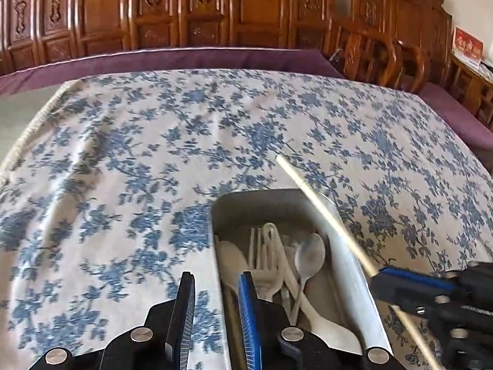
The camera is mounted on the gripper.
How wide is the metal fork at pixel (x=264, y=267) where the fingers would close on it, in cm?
about 2.9cm
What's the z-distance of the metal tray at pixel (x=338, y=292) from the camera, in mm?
about 251mm
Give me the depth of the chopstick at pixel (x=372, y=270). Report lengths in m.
about 0.156m
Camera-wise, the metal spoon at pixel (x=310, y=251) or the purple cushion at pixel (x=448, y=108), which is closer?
the metal spoon
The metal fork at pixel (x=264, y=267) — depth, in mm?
about 259mm
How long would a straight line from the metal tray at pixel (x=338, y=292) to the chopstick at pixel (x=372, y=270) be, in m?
about 0.107m
